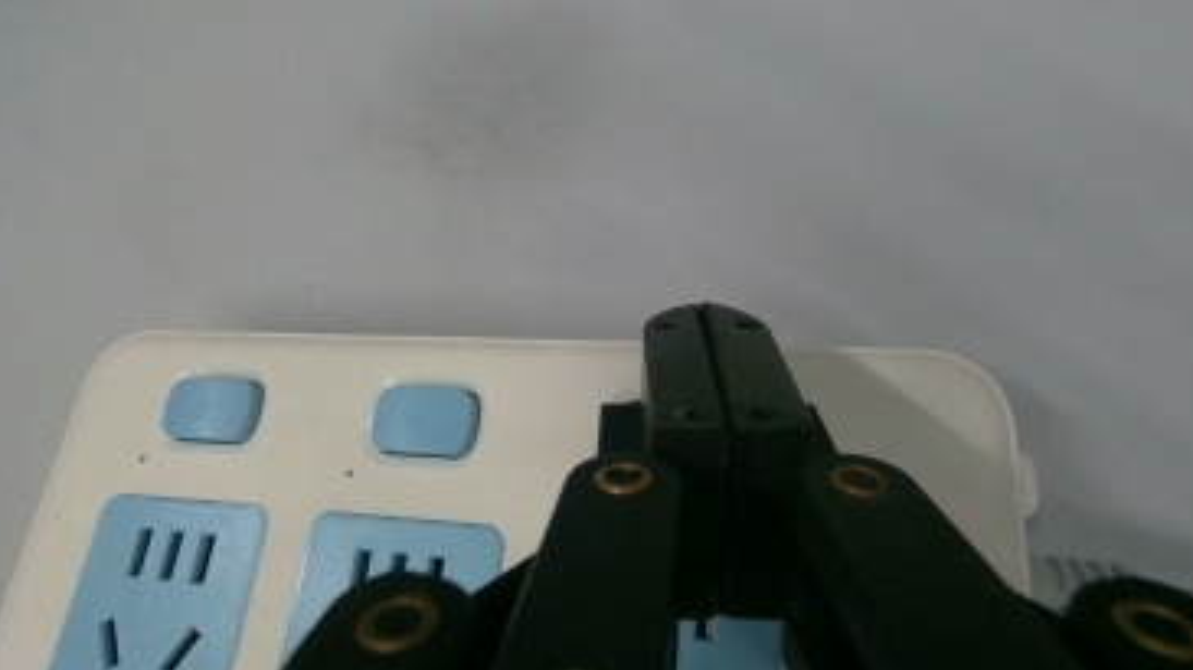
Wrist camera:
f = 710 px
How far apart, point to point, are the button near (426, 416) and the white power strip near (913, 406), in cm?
7.8 cm.
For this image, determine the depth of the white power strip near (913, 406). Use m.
0.105 m.
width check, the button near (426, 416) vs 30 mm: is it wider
Nope.
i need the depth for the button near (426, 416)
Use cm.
12.0 cm.
